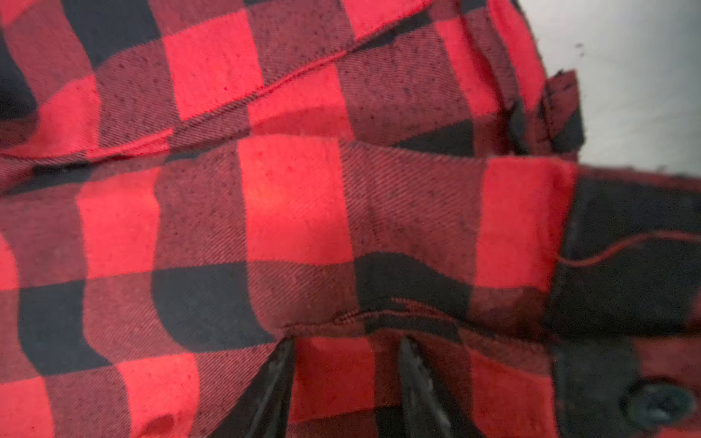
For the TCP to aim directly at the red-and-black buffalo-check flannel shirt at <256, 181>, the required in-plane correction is three centimetres left and six centimetres up.
